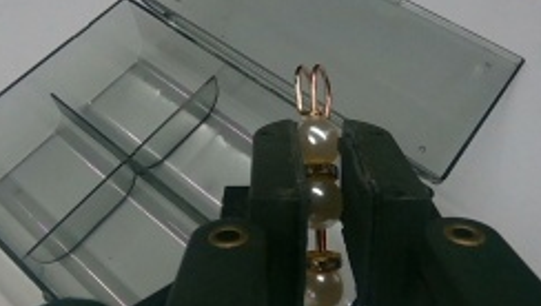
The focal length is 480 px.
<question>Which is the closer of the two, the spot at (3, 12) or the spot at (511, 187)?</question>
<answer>The spot at (511, 187)</answer>
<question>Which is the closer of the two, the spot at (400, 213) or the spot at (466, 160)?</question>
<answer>The spot at (400, 213)</answer>
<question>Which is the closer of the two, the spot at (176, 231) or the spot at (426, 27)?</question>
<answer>The spot at (176, 231)</answer>
